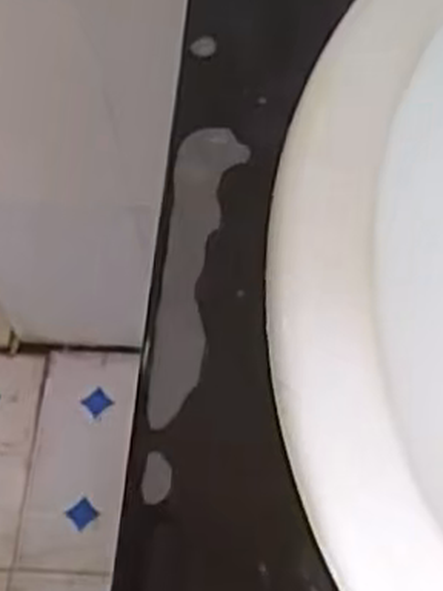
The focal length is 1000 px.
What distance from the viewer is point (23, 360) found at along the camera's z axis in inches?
51.96

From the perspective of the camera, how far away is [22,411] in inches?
50.91

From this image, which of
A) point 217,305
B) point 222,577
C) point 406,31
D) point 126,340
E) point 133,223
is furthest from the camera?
point 126,340

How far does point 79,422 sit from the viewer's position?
1270 mm

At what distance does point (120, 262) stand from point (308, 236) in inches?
28.88

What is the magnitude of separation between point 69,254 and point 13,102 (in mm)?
222

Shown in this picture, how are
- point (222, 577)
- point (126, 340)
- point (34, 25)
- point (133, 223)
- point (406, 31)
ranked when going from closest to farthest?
1. point (222, 577)
2. point (406, 31)
3. point (34, 25)
4. point (133, 223)
5. point (126, 340)

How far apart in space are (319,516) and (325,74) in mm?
203

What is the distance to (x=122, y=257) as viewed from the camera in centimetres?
116.1

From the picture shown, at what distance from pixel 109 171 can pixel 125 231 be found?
9.2 centimetres

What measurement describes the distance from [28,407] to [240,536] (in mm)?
954

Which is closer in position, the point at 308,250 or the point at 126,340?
the point at 308,250

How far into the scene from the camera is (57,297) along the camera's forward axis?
1255 mm

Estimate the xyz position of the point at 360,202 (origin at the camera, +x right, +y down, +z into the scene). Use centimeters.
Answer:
(6.3, -4.2, 46.0)

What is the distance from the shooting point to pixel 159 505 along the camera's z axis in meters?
0.392

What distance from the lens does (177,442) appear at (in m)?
0.405

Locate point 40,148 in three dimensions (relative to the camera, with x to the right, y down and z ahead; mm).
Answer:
(-181, -145, 1049)

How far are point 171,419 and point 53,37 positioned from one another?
0.581 metres

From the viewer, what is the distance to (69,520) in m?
1.201

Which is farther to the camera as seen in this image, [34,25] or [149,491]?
[34,25]

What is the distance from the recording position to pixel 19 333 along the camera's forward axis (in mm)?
1327

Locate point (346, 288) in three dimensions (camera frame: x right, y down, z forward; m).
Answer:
(0.058, -0.003, 0.463)
